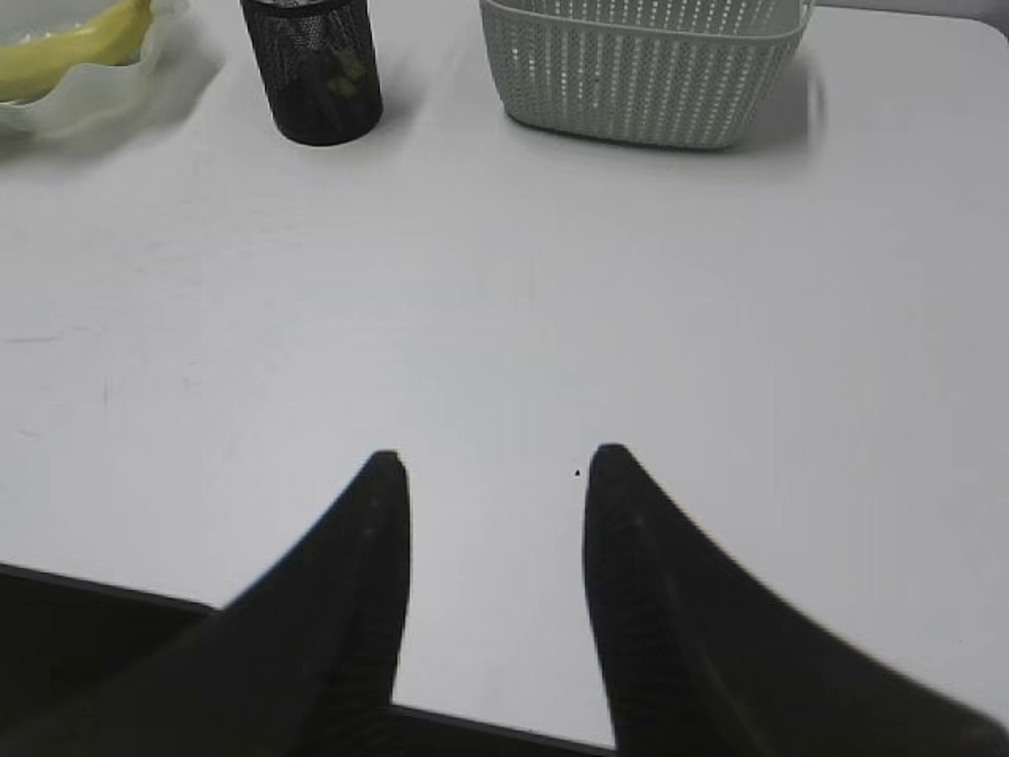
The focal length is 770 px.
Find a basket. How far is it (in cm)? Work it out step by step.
Pixel: (647, 71)
Endpoints: (492, 74), (779, 74)
Size in pixels = 779 - 492 = 287 px
True size ≈ 17.0 cm
Distance = focal length * true size / size in pixels = 770 * 17.0 / 287 = 45.6 cm
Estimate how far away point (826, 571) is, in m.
0.327
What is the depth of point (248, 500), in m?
0.352
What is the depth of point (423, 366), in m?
0.395
